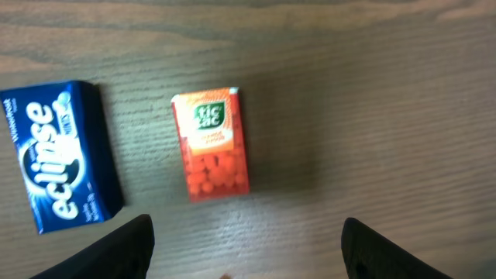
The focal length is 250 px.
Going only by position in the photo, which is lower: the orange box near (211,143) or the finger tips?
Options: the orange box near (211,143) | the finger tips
the finger tips
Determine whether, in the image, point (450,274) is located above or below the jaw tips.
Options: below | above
below
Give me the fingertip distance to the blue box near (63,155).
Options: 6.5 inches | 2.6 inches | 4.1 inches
4.1 inches
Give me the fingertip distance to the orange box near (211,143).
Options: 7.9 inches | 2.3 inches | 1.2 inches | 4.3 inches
2.3 inches
